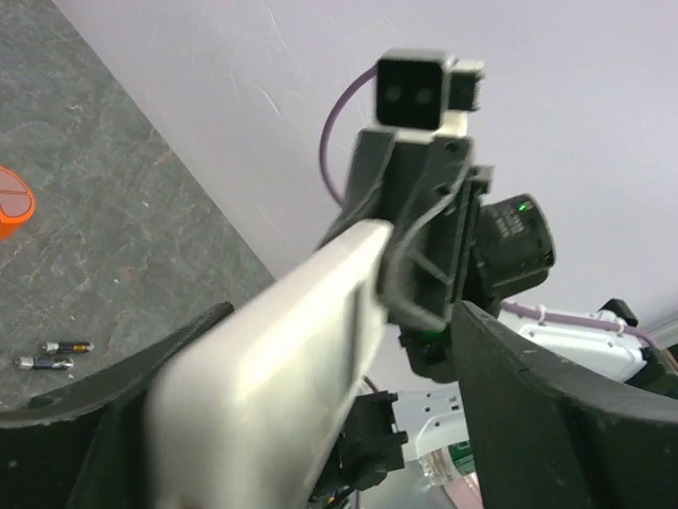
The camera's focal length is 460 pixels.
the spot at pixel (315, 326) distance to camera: 9.5cm
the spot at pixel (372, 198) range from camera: 21.5cm
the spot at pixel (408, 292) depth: 20.3cm
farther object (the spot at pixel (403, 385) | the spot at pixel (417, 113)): The spot at pixel (403, 385)
